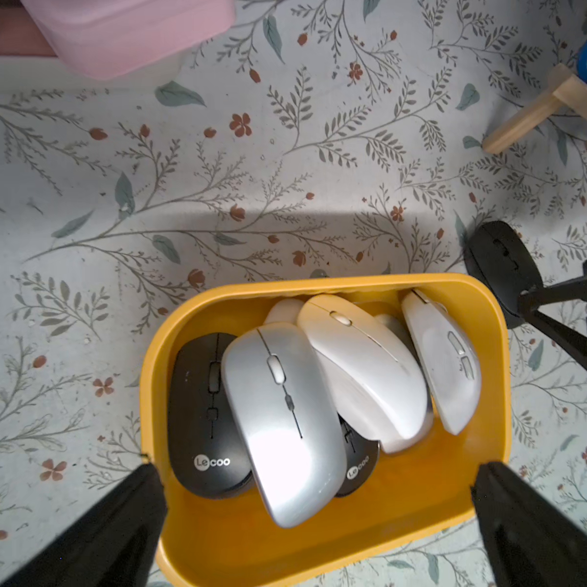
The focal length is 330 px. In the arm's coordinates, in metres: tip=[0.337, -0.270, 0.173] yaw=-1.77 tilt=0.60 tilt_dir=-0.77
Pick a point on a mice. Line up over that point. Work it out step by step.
Mice: pixel (284, 422)
Going straight down, the gripper lands at: (260, 398)
Offset right in the picture ≈ 0.013 m
Offset up in the picture ≈ -0.013 m
Picture right, in the arm's axes = (cos(yaw), sin(yaw)) = (cos(-1.77), sin(-1.77)) = (-0.198, -0.980)
Picture up, in the arm's axes = (-sin(yaw), cos(yaw)) = (0.980, -0.198)
Move = offset right × picture right + offset up × picture up = 0.013 × (-0.198, -0.980) + (-0.013) × (0.980, -0.198) = (-0.015, -0.010) m
Goal = tip + move = (0.337, -0.270) + (-0.015, -0.010) = (0.322, -0.280) m
Length of the move = √((-0.015)² + (-0.010)²) = 0.018 m
Already lined up (within 0.02 m)? 0.018 < 0.02, so yes
